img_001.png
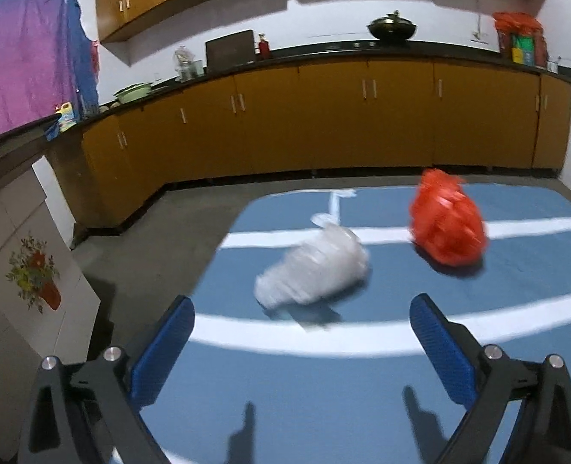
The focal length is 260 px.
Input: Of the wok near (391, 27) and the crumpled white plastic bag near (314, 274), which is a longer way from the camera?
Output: the wok
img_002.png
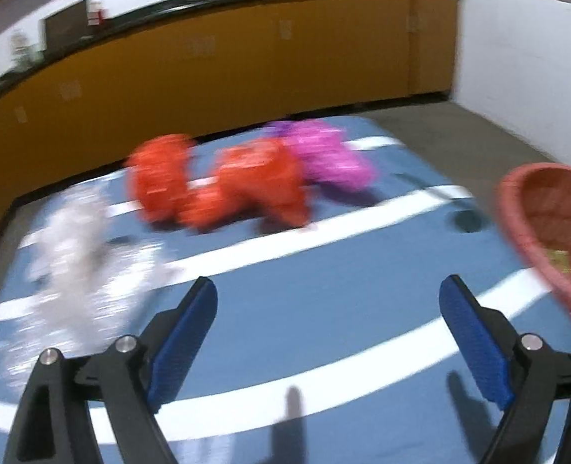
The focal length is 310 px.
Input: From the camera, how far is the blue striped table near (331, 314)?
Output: 20.6 cm
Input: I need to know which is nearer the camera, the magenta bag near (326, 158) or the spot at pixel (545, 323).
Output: the spot at pixel (545, 323)
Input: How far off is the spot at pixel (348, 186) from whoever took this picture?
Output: 27.8 cm
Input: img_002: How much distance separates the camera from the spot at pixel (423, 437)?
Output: 13.0 cm
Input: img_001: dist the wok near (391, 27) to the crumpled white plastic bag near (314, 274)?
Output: 160.4 cm
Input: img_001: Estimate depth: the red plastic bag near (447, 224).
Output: 20.2 cm
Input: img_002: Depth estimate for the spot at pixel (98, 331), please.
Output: 18.3 cm
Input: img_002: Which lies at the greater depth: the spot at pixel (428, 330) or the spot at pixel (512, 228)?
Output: the spot at pixel (512, 228)
